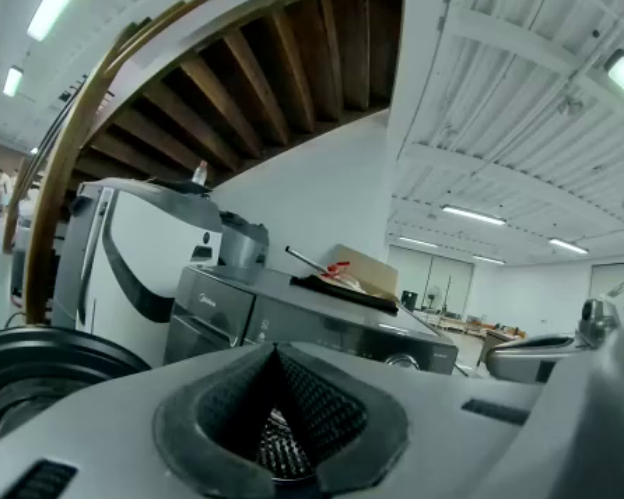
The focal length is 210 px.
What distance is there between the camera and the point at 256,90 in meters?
1.132

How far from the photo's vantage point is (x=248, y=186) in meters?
1.908

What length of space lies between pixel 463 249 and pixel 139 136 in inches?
244.86

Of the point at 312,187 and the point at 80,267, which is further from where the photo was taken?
the point at 312,187

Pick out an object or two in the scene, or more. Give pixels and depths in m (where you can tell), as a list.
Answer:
- machine (300, 322): 0.367 m
- door (34, 379)

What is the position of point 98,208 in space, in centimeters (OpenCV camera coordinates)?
(-80.2, -15.0, 54.8)

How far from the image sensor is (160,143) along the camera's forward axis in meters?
1.173

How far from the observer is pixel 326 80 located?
1301 mm

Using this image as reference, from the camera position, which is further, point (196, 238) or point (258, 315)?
point (196, 238)

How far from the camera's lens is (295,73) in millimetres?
1125

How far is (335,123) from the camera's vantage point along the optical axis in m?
1.805

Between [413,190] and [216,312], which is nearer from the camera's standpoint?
[216,312]

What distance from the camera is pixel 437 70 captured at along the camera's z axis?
1.160 metres

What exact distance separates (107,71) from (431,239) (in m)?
6.049

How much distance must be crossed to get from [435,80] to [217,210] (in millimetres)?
1815

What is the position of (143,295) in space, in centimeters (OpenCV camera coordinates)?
(-56.4, 16.7, 57.2)

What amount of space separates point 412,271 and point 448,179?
2.866 metres

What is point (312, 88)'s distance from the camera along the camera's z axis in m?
1.406
